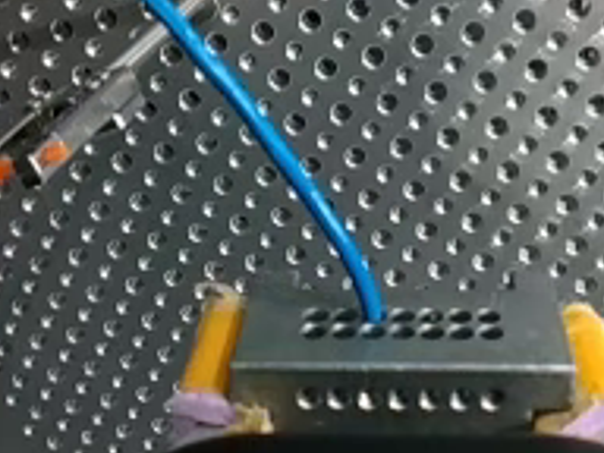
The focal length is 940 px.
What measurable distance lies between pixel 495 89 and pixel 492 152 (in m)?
0.027

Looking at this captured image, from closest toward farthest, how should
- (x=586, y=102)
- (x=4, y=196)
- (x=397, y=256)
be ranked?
(x=586, y=102)
(x=397, y=256)
(x=4, y=196)

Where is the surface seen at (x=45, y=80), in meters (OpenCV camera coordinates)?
(-0.106, -0.061, 0.404)

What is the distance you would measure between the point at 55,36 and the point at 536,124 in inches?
7.76

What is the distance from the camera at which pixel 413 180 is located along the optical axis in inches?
15.39

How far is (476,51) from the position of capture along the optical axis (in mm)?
357

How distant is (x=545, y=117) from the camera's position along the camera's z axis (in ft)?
1.210

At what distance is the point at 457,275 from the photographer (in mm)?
409

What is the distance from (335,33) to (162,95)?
79mm

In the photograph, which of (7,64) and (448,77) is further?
(7,64)

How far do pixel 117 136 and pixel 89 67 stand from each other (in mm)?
32

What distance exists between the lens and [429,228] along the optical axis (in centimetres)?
40.4

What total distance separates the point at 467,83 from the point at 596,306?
117 millimetres

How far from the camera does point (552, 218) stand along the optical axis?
38.6cm

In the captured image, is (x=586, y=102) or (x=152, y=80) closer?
(x=586, y=102)

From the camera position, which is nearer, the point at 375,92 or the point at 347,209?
the point at 375,92

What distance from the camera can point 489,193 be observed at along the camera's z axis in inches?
15.36

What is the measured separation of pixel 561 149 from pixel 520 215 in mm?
36

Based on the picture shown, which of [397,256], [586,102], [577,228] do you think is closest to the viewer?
[586,102]

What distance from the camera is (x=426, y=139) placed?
380 mm

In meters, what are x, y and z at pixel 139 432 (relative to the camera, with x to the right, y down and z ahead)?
(-0.081, 0.104, 0.492)

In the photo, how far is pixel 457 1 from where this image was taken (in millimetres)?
349

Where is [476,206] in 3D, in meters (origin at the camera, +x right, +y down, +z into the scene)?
(0.073, -0.008, 0.390)
